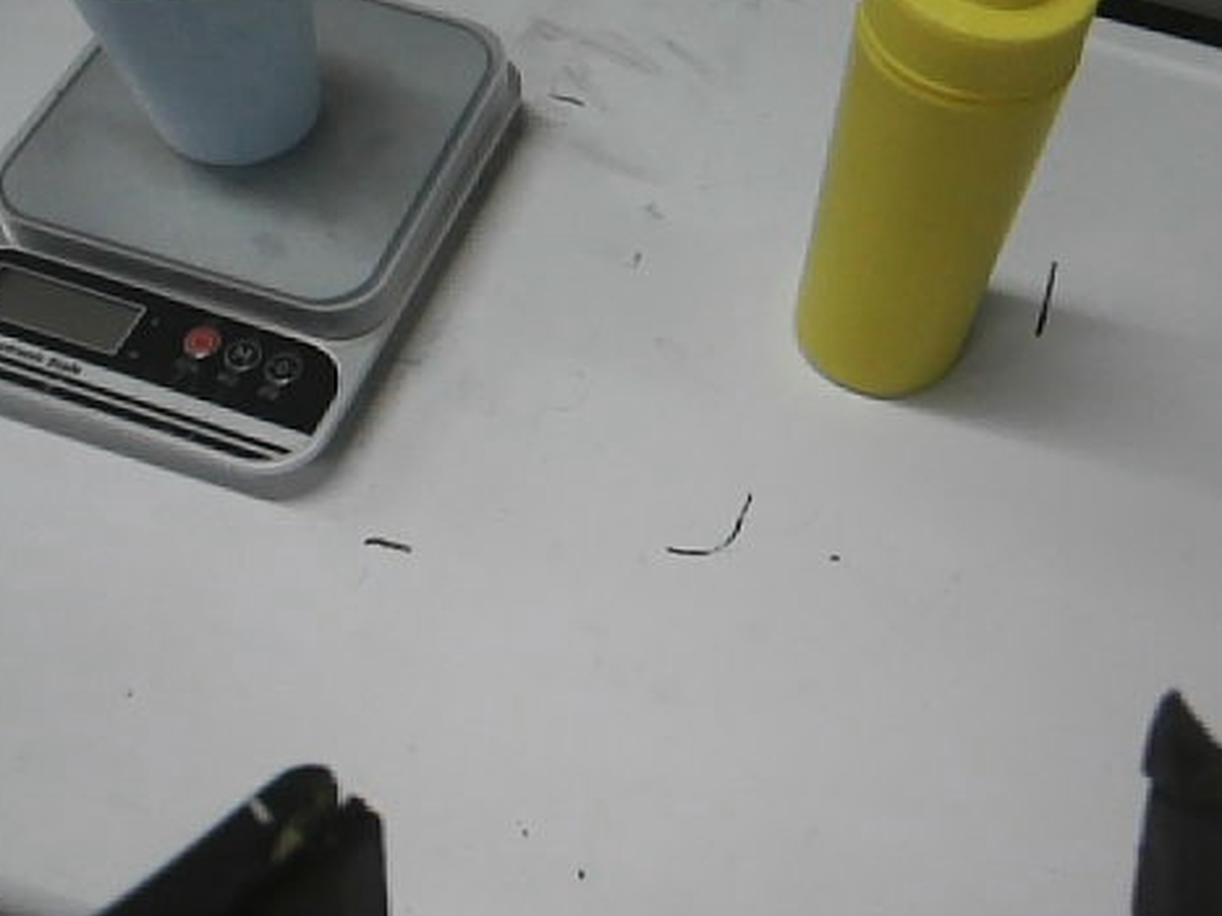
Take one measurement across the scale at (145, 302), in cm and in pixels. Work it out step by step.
Real size ≈ 14.8 cm
Edge pixels: (41, 109), (406, 318)
Size in pixels = √((406 - 41)² + (318 - 109)²) = 421 px
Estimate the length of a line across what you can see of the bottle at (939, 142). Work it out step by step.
Real size ≈ 5.7 cm
Edge pixels: (838, 115), (1033, 167)
Size in pixels = √((1033 - 838)² + (167 - 115)²) = 202 px
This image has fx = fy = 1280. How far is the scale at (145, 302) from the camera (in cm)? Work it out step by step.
Depth = focal length · real size / size in pixels = 1280 · 14.8 / 421 = 45.0 cm
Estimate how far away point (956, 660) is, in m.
0.421
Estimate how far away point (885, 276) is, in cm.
40.6
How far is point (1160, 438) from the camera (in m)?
0.471
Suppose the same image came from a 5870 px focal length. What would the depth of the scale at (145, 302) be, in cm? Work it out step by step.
Depth = focal length · real size / size in pixels = 5870 · 14.8 / 421 = 206.4 cm
